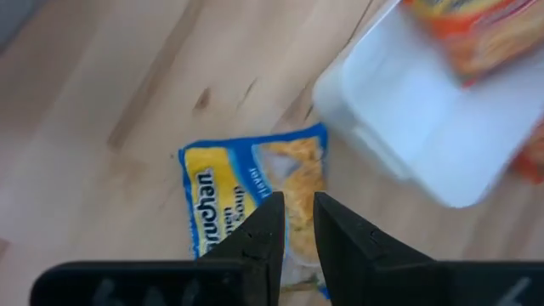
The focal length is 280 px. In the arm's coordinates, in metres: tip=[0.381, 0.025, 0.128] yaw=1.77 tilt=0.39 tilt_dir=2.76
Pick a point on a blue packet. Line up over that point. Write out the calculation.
Blue packet: pixel (254, 195)
Spot straight below the gripper: (259, 177)
Offset right in the image: about -0.004 m
Offset up in the image: about -0.014 m
Image right, in the arm's axes = (cos(yaw), sin(yaw)) = (cos(1.77), sin(1.77)) = (-0.198, 0.980)
Image up, in the arm's axes = (-sin(yaw), cos(yaw)) = (-0.980, -0.198)
Move = offset right * image right + offset up * image up = -0.004 * (-0.198, 0.980) + (-0.014) * (-0.980, -0.198) = (0.015, -0.001) m
Target = tip + move = (0.381, 0.025) + (0.015, -0.001) = (0.396, 0.024) m
Length of the move = sqrt(0.015^2 + (-0.001)^2) = 0.015 m
Lined up already (within 0.02 m)? 0.015 < 0.02, so yes
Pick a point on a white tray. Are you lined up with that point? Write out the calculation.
White tray: pixel (433, 127)
Spot straight below the gripper: (259, 177)
Offset right in the image: about 0.176 m
Offset up in the image: about 0.041 m
Image right, in the arm's axes = (cos(yaw), sin(yaw)) = (cos(1.77), sin(1.77)) = (-0.198, 0.980)
Image up, in the arm's axes = (-sin(yaw), cos(yaw)) = (-0.980, -0.198)
Move = offset right * image right + offset up * image up = 0.176 * (-0.198, 0.980) + 0.041 * (-0.980, -0.198) = (-0.075, 0.164) m
Target = tip + move = (0.381, 0.025) + (-0.075, 0.164) = (0.306, 0.189) m
Length of the move = sqrt((-0.075)^2 + 0.164^2) = 0.180 m
Lined up (within 0.02 m)? 0.180 >= 0.02, so no
